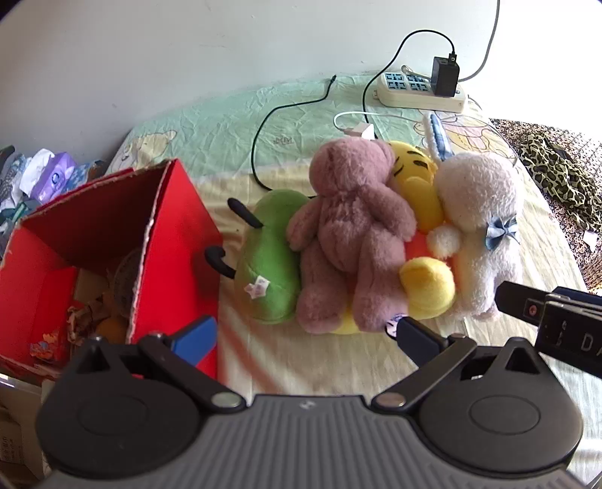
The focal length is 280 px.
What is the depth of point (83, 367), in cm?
6.4
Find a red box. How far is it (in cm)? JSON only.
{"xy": [172, 260], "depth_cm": 19.3}
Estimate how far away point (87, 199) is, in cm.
22.3
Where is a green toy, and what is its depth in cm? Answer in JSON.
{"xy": [266, 277], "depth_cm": 20.1}
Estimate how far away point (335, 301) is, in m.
0.193
